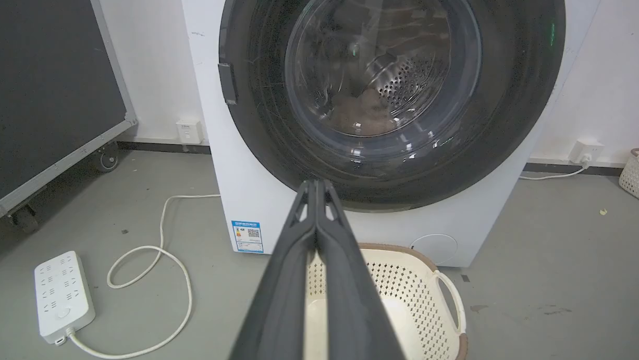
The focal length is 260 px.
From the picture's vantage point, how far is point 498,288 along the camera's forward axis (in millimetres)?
639

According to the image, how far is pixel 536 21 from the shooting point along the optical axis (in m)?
0.314

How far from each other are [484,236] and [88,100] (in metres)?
1.293

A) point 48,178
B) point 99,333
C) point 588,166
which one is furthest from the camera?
point 588,166

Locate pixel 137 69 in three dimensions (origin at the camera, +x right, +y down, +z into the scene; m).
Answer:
(-0.726, -0.439, 0.979)

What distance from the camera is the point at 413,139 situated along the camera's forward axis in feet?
1.588

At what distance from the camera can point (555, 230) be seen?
0.797 meters

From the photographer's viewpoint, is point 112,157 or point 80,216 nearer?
point 80,216

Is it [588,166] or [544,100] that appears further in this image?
[588,166]

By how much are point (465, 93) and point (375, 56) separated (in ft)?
0.533

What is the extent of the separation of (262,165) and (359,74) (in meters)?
0.256

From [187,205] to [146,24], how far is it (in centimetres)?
67.8

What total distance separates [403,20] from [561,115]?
97.9 centimetres

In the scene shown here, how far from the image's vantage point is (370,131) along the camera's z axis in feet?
1.640

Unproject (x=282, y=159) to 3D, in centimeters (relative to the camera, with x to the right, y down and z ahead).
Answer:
(-6.8, -3.7, 47.2)

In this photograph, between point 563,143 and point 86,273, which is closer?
point 86,273

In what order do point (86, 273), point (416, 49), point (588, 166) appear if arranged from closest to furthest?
point (416, 49), point (86, 273), point (588, 166)

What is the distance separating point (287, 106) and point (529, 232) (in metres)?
0.856

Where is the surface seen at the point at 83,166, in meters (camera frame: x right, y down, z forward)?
(-0.996, -0.055, 1.041)

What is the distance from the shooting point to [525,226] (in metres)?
0.816

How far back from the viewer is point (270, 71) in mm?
408

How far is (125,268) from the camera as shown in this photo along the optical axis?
667 mm

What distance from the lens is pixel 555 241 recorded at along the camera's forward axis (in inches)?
29.88
